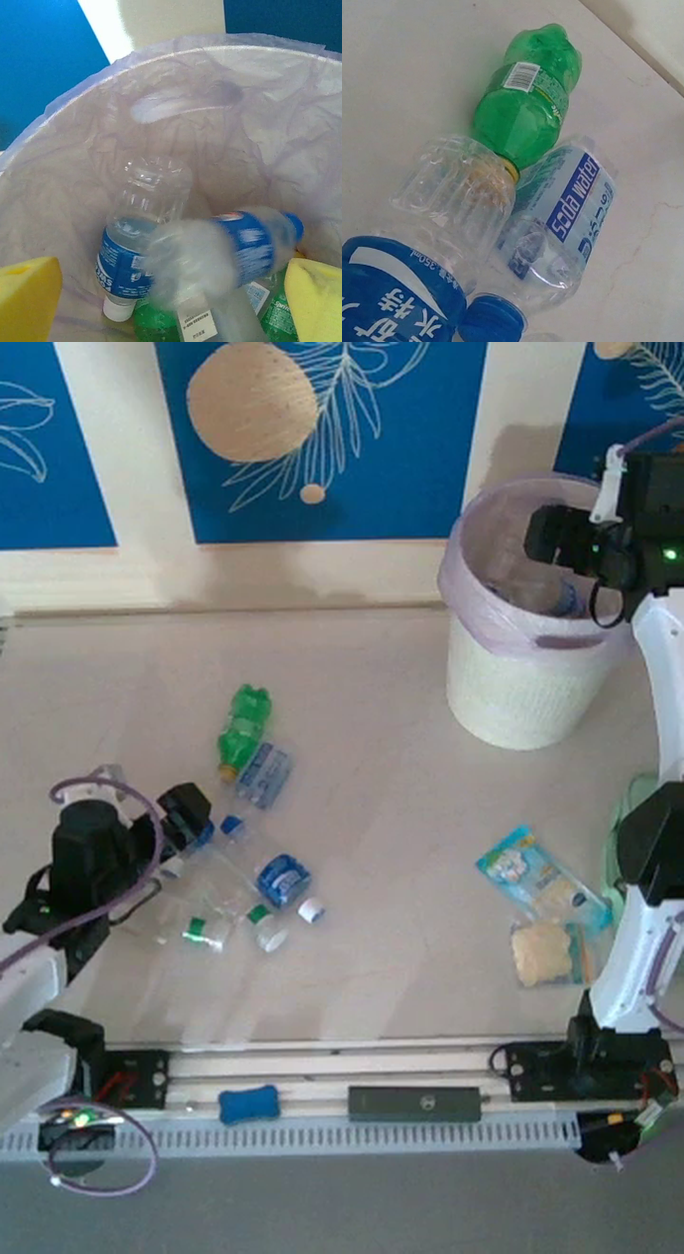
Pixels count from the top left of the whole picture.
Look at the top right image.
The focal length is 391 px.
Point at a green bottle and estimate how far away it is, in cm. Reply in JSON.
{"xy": [529, 99], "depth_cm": 24.8}
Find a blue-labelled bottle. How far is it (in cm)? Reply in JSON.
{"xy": [386, 317], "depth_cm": 13.7}
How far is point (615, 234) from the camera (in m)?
0.357
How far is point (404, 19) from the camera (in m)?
0.278
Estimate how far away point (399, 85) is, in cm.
25.4
